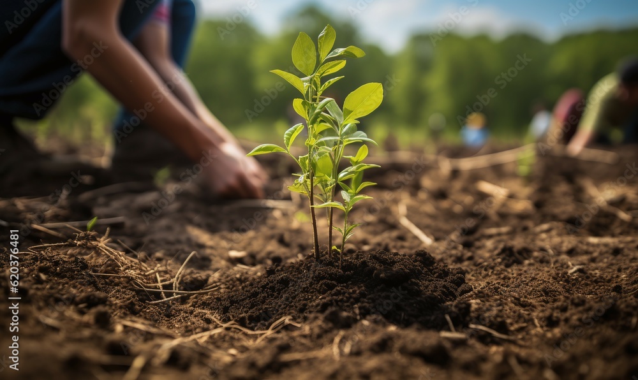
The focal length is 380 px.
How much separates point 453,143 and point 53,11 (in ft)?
25.3

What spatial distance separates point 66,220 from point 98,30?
102 centimetres

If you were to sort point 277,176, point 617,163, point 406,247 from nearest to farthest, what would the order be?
point 406,247 → point 277,176 → point 617,163

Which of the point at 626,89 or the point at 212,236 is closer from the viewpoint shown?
the point at 212,236

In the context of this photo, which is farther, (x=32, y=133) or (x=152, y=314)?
(x=32, y=133)

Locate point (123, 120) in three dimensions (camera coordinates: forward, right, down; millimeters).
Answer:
(3490, -1801, -637)

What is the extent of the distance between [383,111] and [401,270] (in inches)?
683

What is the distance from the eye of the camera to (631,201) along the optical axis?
8.82 feet

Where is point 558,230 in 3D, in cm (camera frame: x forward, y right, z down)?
(213, 135, 23)

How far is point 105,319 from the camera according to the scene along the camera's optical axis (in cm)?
104

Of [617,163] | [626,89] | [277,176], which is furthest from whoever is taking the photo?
[626,89]

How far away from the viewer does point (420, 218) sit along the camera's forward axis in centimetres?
245

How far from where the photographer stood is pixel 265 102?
11.3 feet

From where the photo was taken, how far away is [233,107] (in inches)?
703

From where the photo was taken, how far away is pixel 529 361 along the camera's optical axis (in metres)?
0.93

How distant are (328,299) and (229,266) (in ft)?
2.24

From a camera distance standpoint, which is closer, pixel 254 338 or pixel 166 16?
pixel 254 338

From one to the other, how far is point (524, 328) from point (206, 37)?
20137 mm

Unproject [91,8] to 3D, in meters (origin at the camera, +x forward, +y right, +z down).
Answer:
(1.99, -1.19, -0.95)

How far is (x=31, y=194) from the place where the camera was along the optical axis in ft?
7.54

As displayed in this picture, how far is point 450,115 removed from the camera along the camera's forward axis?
17.6 metres

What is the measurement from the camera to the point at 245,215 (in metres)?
2.46

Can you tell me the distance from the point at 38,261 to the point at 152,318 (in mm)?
483
